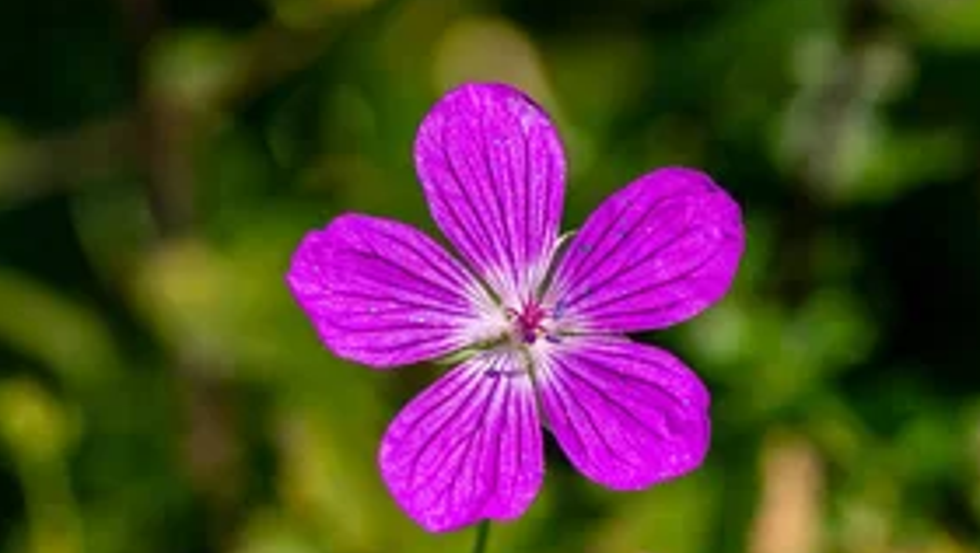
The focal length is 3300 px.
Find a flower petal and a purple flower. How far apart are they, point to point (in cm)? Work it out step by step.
Flower petal: pixel (495, 183), depth ~ 23.7 cm
Purple flower: pixel (523, 313), depth ~ 24.1 cm
Offset in the image plane ~ 0.9 cm
Depth offset = 24.1 - 23.7 = 0.4 cm
Straight-line distance = sqrt(offset in the image plane**2 + depth offset**2) = sqrt(0.9**2 + 0.4**2) = 1.0 cm
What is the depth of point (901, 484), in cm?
33.7
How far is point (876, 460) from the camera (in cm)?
33.5
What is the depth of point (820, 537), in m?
0.34
